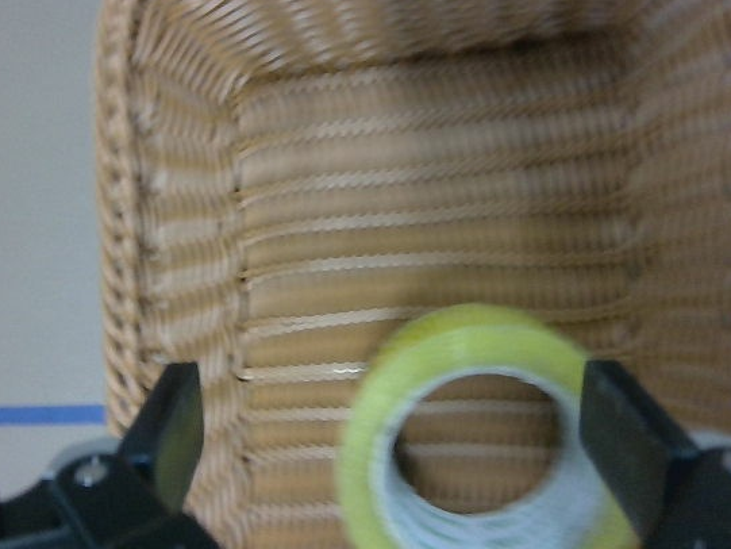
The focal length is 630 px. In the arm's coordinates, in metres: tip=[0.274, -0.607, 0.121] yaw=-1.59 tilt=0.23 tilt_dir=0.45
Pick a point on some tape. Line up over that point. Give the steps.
Tape: pixel (456, 342)
Spot straight below the gripper: (406, 305)
Error right in the image ≈ 0.019 m
Error up in the image ≈ -0.007 m
Image right, in the arm's axes = (cos(yaw), sin(yaw)) = (cos(-1.59), sin(-1.59)) = (-0.019, -1.000)
Image up, in the arm's axes = (-sin(yaw), cos(yaw)) = (1.000, -0.019)
Move = error right · image right + error up · image up = 0.019 · (-0.019, -1.000) + (-0.007) · (1.000, -0.019) = (-0.007, -0.019) m
Target = tip + move = (0.274, -0.607) + (-0.007, -0.019) = (0.267, -0.626) m
Distance to move = √((-0.007)² + (-0.019)²) = 0.02025 m
Lined up before moving (within 0.02 m)? 0.02025 ≥ 0.02, so no
